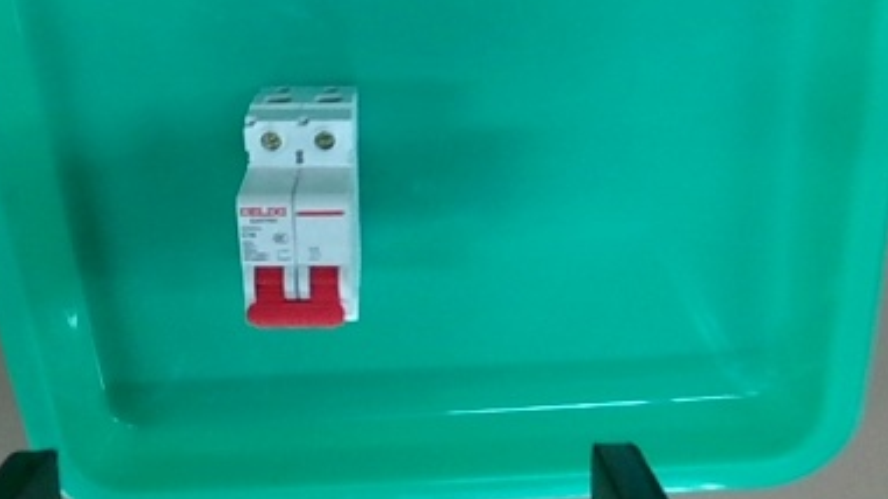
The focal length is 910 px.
Quick one: is the breaker under 2 cm wide? (Y/N) N
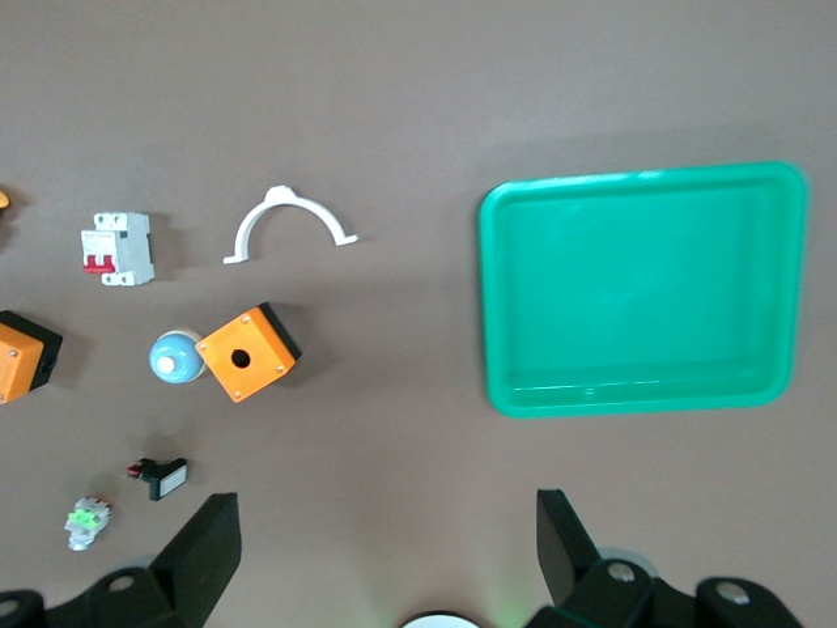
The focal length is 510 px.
Quick one: is the green tray under 50 cm wide? (Y/N) Y
